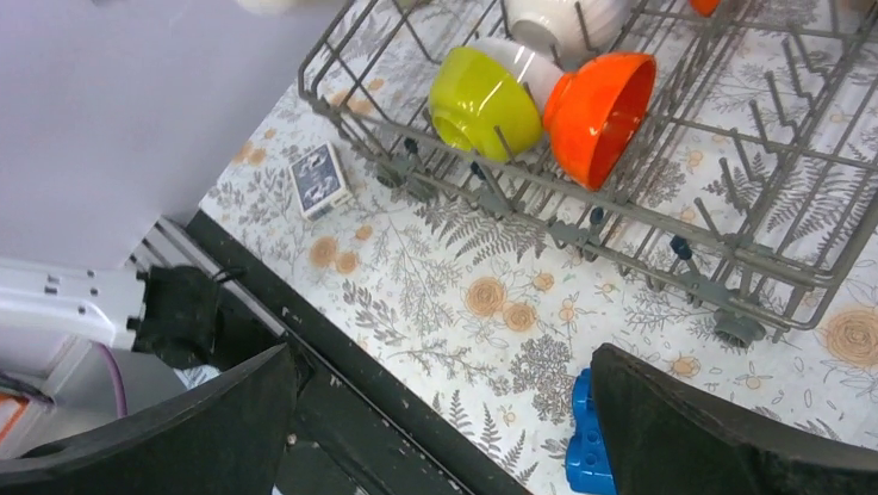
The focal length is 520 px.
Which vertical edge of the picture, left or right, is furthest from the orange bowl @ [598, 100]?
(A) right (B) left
(B)
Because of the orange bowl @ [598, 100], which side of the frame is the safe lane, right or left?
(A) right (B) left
(B)
